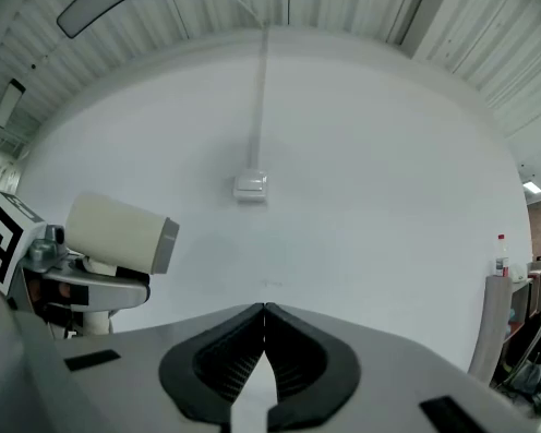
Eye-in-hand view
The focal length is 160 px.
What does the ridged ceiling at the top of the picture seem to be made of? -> It seems to be made of corrugated metal sheets.
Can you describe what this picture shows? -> A wide-angle view past a gripper's black fingers shows a large plain wall with a small box mounted on it, a ridged ceiling above, a pale cylindrical device on the left and cluttered furniture with a bottle on the right.
How far are point <334, 314> and the white wall near <353, 192> from each other, in cm? -> 35.3 centimetres
What depth would a depth sensor at the camera report for point <406, 134>, in cm? -> 50.3 centimetres
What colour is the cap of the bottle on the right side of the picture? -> Red
Can you tell if the white wall near <353, 192> is more than 100 centimetres away from the camera? -> no
